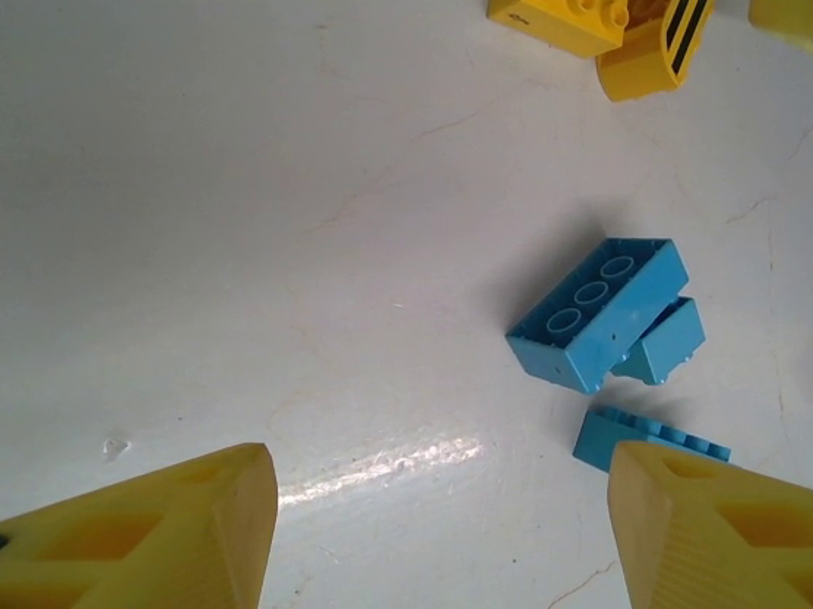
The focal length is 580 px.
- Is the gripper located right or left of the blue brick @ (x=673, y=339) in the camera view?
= left
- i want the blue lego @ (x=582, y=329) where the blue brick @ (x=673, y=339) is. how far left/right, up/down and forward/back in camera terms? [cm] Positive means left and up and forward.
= -3.9, -0.6, 2.1
